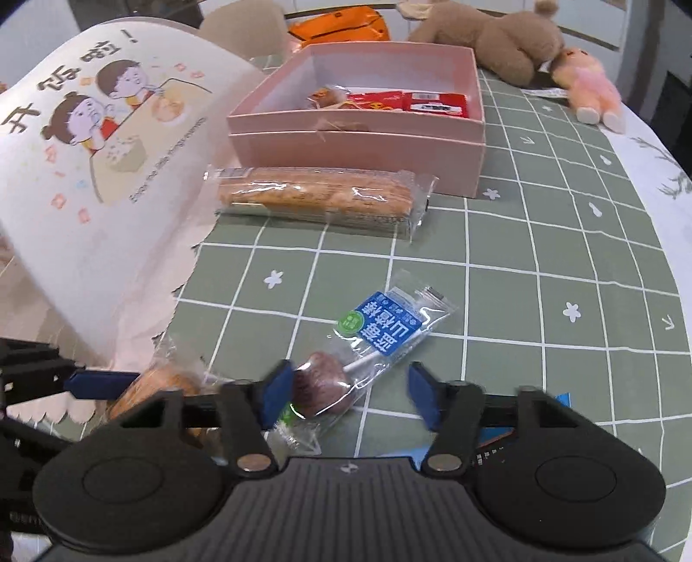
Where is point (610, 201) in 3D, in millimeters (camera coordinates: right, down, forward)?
(240, -83, 215)

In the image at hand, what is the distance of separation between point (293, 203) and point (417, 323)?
12.0 centimetres

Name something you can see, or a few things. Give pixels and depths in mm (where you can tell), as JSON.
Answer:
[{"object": "lollipop packet", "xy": [376, 346], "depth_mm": 170}, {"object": "green checked tablecloth", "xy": [540, 259], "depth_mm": 195}, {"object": "long wrapped bread stick", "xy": [315, 197], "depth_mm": 213}, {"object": "blue packet", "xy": [564, 398]}, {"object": "pink snack box", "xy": [358, 143], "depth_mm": 212}, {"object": "orange pack", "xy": [341, 30], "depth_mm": 362}]

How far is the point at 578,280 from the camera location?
7.18 inches

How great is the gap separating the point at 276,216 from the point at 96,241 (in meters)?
0.147

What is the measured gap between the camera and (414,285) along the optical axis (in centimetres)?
19.8

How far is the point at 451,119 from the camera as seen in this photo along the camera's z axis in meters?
0.180

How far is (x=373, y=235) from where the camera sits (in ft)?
0.727

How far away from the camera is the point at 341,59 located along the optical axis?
31.8 centimetres

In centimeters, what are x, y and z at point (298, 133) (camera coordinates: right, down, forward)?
(-3.7, -11.7, 21.6)

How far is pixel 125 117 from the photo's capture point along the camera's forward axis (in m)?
0.204

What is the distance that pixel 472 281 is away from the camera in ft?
0.635

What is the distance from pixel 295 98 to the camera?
1.012ft

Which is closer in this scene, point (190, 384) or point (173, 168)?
point (190, 384)

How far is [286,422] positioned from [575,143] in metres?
0.379

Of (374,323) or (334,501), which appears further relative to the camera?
(374,323)

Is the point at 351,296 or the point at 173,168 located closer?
the point at 351,296

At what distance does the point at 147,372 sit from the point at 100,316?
80mm
